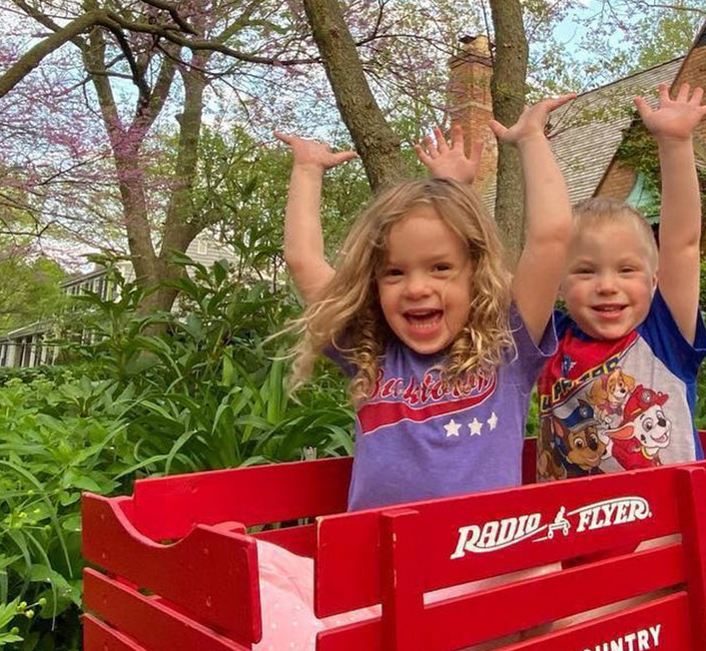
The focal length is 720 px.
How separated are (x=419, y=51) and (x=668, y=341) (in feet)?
22.0

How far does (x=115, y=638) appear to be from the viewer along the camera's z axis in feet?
3.98

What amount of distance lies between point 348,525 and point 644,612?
0.63 metres

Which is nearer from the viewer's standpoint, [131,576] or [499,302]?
[131,576]

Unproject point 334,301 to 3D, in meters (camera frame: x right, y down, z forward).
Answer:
(-0.05, -0.06, 1.87)

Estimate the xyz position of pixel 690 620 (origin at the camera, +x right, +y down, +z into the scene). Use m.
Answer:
(0.61, 0.53, 1.26)

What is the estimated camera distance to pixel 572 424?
2.04 m

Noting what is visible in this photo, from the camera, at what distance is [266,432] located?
8.79 feet

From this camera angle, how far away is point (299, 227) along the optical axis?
6.88 feet

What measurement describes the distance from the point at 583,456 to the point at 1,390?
9.33 ft

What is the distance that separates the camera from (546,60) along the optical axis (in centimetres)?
979

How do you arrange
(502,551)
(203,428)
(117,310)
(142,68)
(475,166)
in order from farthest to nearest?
(142,68) → (117,310) → (203,428) → (475,166) → (502,551)

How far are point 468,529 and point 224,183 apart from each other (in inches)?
377

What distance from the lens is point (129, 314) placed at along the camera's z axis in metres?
3.69

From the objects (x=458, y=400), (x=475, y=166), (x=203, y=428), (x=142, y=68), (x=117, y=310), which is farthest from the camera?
(x=142, y=68)

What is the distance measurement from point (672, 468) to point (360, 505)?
0.67 metres

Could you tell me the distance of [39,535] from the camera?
202 cm

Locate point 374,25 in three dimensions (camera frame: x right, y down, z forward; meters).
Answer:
(0.23, -3.08, 7.59)

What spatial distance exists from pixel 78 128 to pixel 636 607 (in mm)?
12371

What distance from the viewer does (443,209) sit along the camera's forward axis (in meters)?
1.76

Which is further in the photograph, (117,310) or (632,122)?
(632,122)

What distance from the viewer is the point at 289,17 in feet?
27.3

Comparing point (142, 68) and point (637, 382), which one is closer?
point (637, 382)
